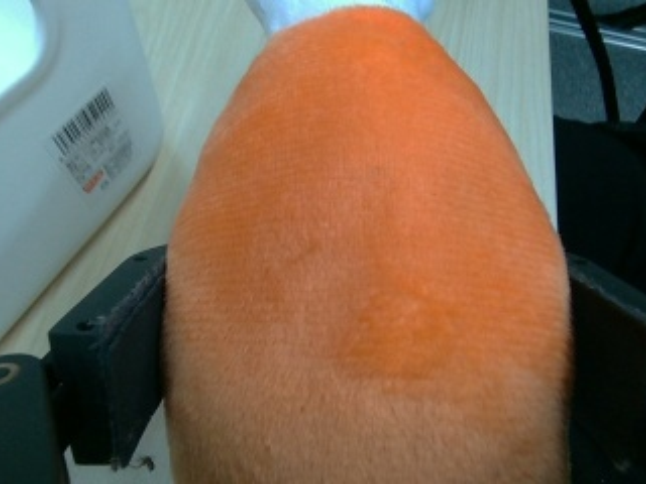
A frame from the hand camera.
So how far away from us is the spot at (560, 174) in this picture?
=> 347 mm
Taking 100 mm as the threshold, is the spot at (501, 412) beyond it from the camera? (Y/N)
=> N
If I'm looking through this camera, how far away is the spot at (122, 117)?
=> 154 mm
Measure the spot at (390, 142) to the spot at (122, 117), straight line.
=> 123 mm
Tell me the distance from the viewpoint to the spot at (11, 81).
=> 109 mm
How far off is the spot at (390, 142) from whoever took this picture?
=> 67 mm
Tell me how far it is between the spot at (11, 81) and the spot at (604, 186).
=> 372 mm
